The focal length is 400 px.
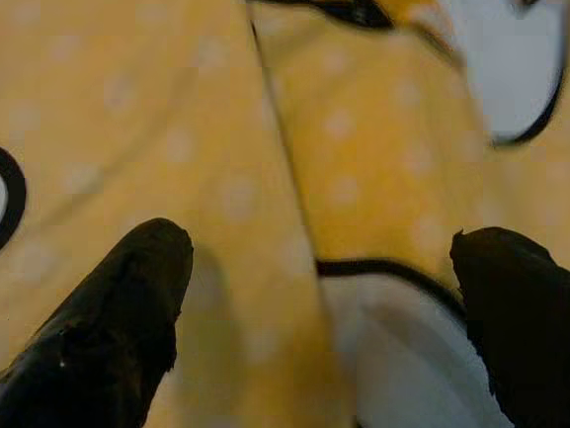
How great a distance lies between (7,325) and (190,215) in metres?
0.060

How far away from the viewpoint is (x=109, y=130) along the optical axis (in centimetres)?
12.8

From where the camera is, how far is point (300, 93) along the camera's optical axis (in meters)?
0.149

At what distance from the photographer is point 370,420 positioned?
0.126 metres

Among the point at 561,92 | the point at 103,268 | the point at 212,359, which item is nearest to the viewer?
the point at 103,268

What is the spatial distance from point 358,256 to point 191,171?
0.200ft

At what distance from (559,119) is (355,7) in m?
0.125

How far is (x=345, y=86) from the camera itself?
5.94 inches

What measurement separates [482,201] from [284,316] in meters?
0.100

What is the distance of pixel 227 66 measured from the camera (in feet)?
0.442

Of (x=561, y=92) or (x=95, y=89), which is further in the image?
(x=561, y=92)

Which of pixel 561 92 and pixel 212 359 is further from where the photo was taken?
pixel 561 92

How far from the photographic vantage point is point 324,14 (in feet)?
0.520

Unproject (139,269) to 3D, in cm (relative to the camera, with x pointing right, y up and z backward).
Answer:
(-2.7, -1.0, -7.5)

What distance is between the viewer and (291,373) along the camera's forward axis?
0.124 m

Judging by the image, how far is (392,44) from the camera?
16.1cm

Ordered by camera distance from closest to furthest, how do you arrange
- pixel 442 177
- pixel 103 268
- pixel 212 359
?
pixel 103 268
pixel 212 359
pixel 442 177

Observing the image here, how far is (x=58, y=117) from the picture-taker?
5.11 inches

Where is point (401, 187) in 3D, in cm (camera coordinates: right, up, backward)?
(4.1, 0.9, -14.0)

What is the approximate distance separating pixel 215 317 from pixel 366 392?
0.053 meters

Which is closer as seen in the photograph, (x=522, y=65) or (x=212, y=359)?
(x=212, y=359)

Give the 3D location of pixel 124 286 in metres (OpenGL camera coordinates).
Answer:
(-0.028, -0.013, -0.070)

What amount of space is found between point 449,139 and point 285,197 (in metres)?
0.074
